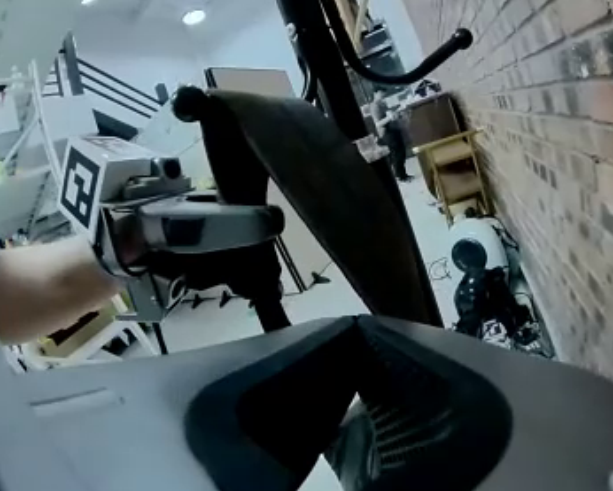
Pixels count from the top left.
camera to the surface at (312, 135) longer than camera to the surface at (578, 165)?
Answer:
No.
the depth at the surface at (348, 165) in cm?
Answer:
16.7
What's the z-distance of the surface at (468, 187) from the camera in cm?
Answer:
147.6
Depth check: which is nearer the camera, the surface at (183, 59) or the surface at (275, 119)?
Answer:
surface at (275, 119)
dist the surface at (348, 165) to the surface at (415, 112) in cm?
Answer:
213.5
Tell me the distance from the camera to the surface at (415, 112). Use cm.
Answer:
185.3
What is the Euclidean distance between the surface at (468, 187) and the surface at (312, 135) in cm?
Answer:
169.1
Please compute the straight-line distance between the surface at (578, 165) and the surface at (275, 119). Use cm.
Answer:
49.8
